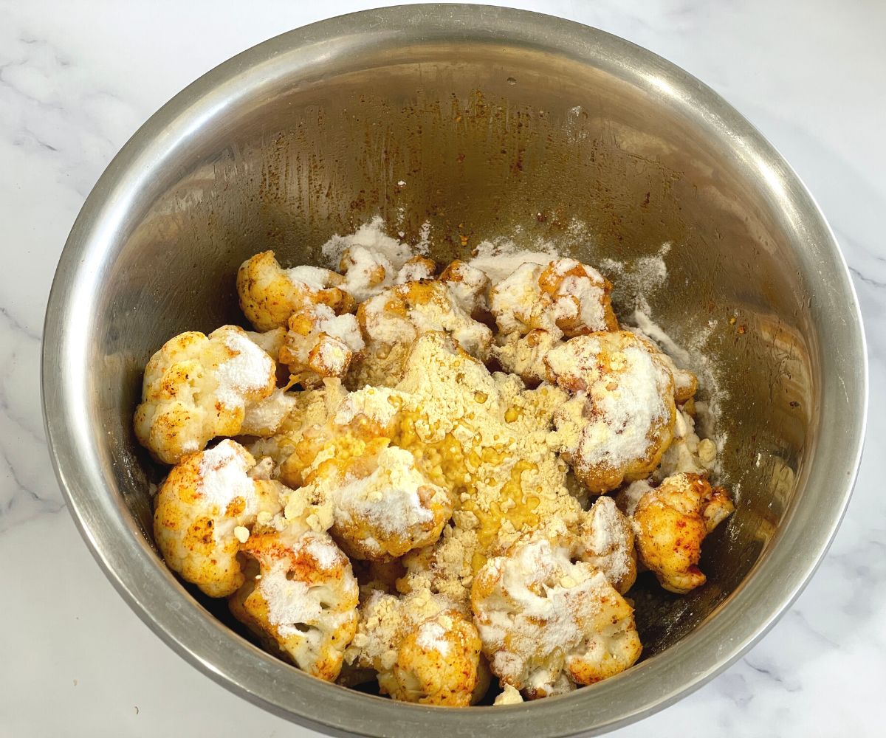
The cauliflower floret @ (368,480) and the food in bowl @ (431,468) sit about 24 mm from each other.
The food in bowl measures 178 mm across.
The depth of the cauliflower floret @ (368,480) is 400 mm.
